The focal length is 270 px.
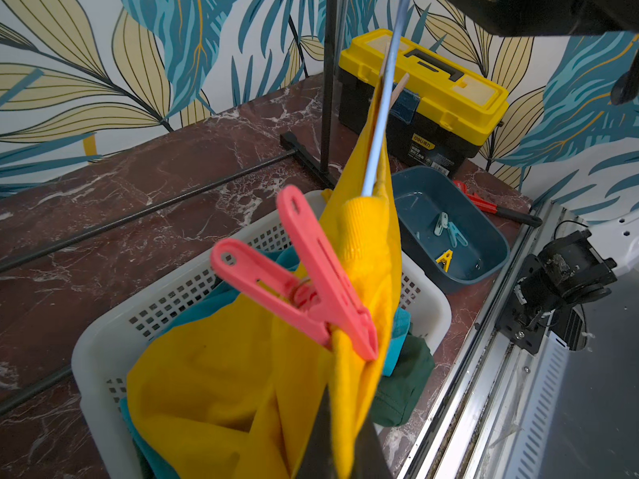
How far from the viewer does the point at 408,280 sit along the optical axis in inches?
14.50

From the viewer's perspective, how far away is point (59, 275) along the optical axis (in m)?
0.42

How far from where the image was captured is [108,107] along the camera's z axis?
538 millimetres

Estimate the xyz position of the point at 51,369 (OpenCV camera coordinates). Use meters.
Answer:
(-0.326, 0.149, 0.359)

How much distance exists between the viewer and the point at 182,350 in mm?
280

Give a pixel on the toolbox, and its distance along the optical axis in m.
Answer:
(423, 79), 0.511 m

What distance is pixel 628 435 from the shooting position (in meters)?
0.35

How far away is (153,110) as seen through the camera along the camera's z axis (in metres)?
0.60

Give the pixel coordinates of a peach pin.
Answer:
(399, 87)

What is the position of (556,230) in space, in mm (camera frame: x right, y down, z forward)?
(549, -20, 574)

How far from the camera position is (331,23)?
0.36 meters

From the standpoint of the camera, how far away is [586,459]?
0.34 metres

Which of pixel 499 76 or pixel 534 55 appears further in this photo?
pixel 499 76

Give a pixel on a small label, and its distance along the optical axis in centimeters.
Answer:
(423, 143), 57.6 centimeters

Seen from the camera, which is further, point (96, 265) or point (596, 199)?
point (596, 199)

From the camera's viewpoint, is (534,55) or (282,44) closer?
(534,55)

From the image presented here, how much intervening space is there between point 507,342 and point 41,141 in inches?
33.43

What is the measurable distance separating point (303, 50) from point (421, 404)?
864 millimetres

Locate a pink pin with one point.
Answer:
(312, 290)

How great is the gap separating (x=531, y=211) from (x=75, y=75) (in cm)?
97.0

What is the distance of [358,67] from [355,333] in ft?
2.05
